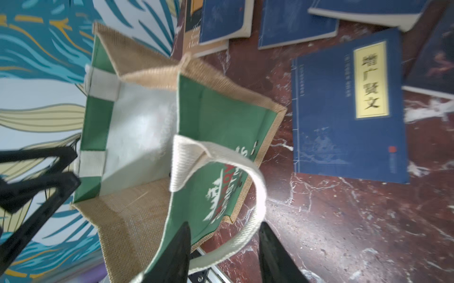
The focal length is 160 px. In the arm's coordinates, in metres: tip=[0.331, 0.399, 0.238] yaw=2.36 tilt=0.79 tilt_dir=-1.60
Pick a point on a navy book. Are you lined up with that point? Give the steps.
Navy book: at (349, 117)
Spot straight below the gripper: (296, 180)
Offset right in the image ≈ 0.075 m
Offset up in the image ≈ 0.093 m
Image right, in the arm's axes = (cos(yaw), sin(yaw)) = (cos(2.36), sin(2.36)) = (-0.710, 0.704)
Image up, in the arm's axes = (-sin(yaw), cos(yaw)) = (-0.704, -0.710)
Move = offset right × image right + offset up × image up = 0.075 × (-0.710, 0.704) + 0.093 × (-0.704, -0.710) = (-0.119, -0.013) m
Goal = tip + move = (0.331, 0.399) + (-0.119, -0.013) = (0.212, 0.386) m
Length of the move = √((-0.119)² + (-0.013)²) = 0.120 m
Lined up (within 0.02 m)? 0.120 ≥ 0.02, so no
